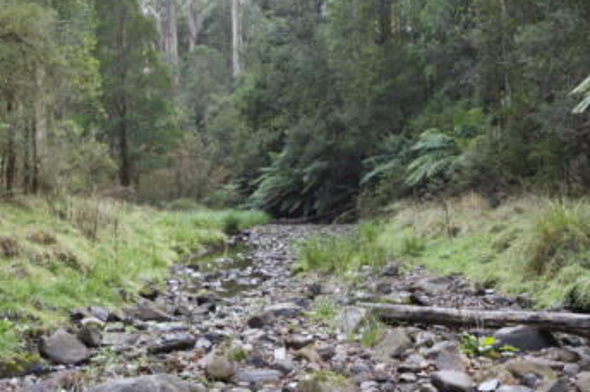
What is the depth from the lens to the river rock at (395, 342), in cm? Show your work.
Opposite edges: (374, 345), (412, 345)
Physical size parallel to the image plane ≈ 31.8 cm
Size in pixels = 412 - 374 = 38 px
Focal length ≈ 730 px
Depth = focal length × physical size / size in pixels = 730 × 31.8 / 38 = 610.9 cm
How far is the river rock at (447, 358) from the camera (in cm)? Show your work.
Opposite edges: (427, 356), (465, 356)
Physical size parallel to the image plane ≈ 28.3 cm
Size in pixels = 465 - 427 = 38 px
Depth = focal length × physical size / size in pixels = 730 × 28.3 / 38 = 543.7 cm
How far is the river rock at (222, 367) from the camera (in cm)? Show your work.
Opposite edges: (202, 367), (237, 367)
Physical size parallel to the image plane ≈ 25.8 cm
Size in pixels = 237 - 202 = 35 px
Depth = focal length × physical size / size in pixels = 730 × 25.8 / 35 = 538.1 cm
